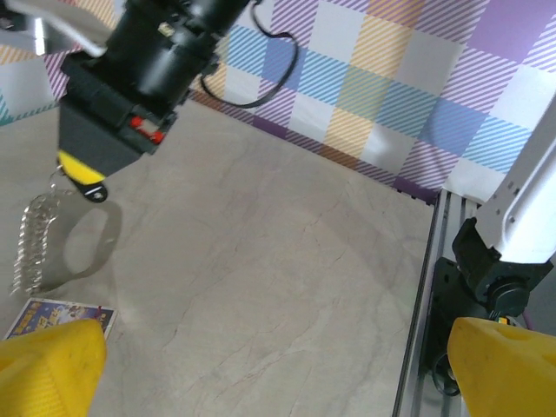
Determine the distance from pixel x=310, y=290 to pixel x=63, y=120. Give it in millimetres. A rough figure will do. Number only.
Answer: 331
Taking pixel x=90, y=53 as the closer one, how much farther is pixel x=127, y=159? Give it in millimetres. A rough figure will do. Number only.
Answer: 35
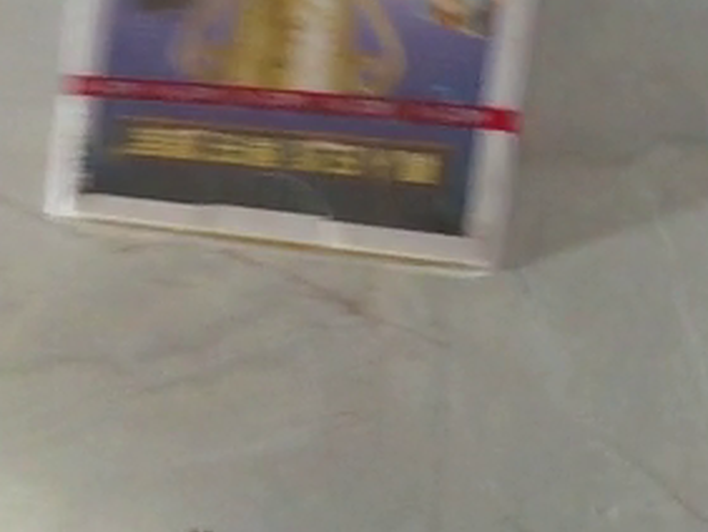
Determine the distance from pixel x=646, y=324 to pixel x=254, y=191. Give it in millimetres. A rough figure will do. Number only.
Answer: 57
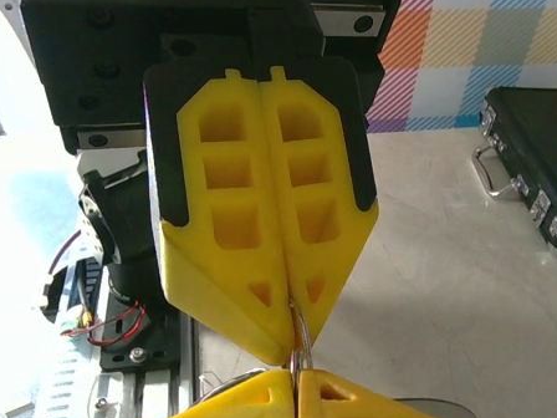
Determine the distance from pixel x=34, y=304 to pixel x=6, y=220. Give it in millimetres. A rough figure will do. Number only.
Answer: 142
